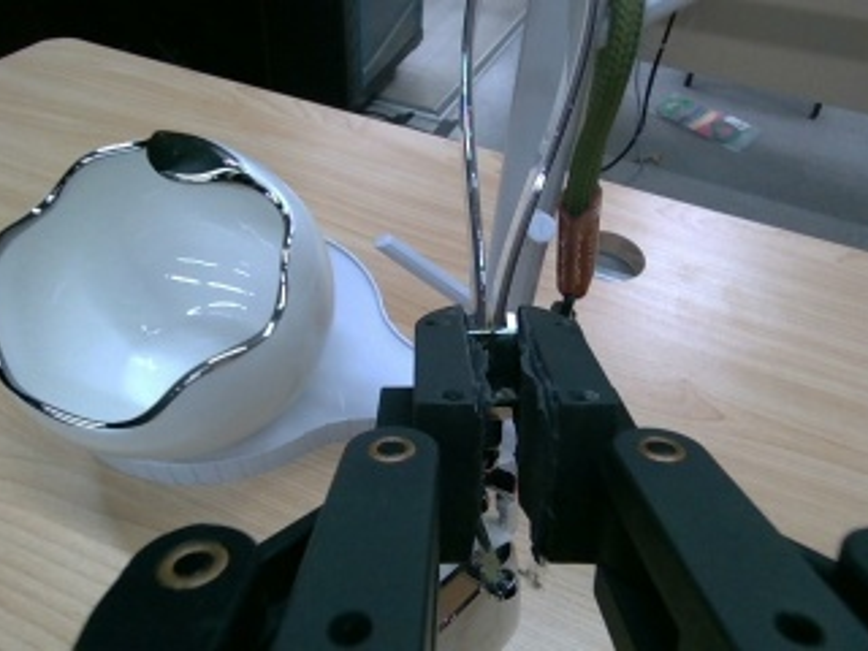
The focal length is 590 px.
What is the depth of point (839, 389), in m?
0.321
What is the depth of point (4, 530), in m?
0.244
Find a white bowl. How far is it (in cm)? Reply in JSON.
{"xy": [155, 286], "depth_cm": 28.2}
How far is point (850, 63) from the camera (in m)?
1.212
